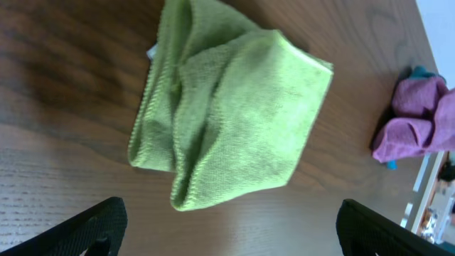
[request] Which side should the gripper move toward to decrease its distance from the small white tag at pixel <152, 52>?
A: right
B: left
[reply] B: left
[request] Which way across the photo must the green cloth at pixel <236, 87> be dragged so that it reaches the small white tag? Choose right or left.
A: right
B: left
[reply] B: left
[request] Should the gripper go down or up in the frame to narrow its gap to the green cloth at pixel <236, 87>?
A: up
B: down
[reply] A: up
